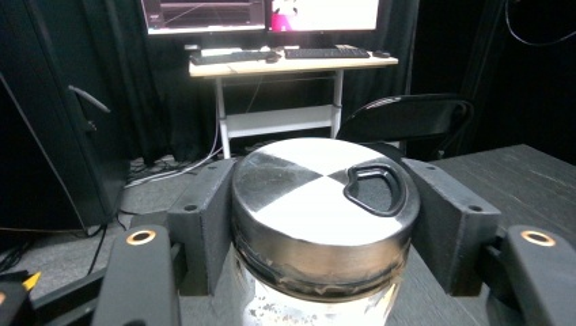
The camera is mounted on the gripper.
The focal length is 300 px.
How much is the width of the steel lid at [326, 200]?
About 0.046 metres
